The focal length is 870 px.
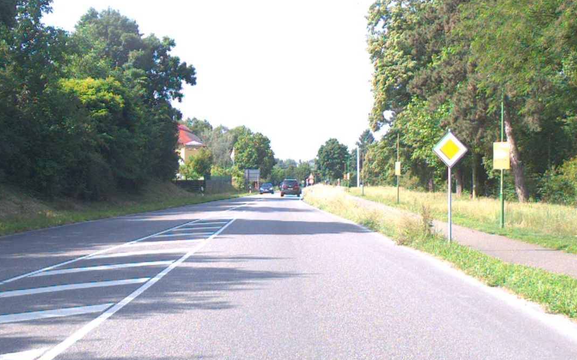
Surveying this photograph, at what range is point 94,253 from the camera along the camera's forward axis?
18.4 meters

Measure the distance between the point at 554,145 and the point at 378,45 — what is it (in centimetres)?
1671

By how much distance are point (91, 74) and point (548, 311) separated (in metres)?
51.5

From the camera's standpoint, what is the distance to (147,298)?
1143cm

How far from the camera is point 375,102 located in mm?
73943

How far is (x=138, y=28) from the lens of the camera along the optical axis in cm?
6905

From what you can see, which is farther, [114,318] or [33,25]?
[33,25]

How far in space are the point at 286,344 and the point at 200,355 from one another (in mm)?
968

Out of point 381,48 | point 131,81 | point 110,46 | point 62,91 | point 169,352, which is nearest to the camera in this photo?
point 169,352

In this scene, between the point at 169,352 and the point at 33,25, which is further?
the point at 33,25

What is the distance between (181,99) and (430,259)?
50589 mm

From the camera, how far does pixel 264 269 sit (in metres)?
15.4

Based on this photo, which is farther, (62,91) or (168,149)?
(168,149)

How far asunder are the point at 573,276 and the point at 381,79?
55906mm

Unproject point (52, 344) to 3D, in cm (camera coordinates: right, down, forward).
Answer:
(-222, 148, 809)

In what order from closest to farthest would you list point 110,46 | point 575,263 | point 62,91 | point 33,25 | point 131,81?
1. point 575,263
2. point 33,25
3. point 62,91
4. point 131,81
5. point 110,46

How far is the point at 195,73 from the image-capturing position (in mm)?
67941

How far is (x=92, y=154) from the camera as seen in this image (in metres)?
45.3

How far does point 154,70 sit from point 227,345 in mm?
58223

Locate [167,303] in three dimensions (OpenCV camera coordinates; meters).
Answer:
(-1.53, 1.49, 10.93)

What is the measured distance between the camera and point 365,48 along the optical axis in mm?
70417

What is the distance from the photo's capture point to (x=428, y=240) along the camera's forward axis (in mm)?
20861

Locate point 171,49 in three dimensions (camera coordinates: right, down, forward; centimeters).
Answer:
(-922, -984, 6788)
